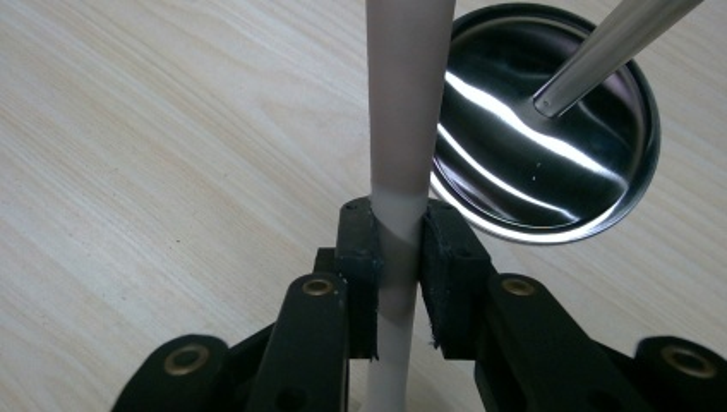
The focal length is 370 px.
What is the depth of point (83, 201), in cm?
19.8
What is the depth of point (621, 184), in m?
0.205
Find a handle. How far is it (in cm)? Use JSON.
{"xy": [640, 19], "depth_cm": 12.3}
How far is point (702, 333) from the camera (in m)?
0.195
